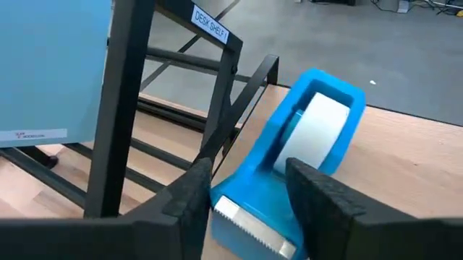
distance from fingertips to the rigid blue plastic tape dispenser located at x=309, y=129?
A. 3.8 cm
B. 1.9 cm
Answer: A
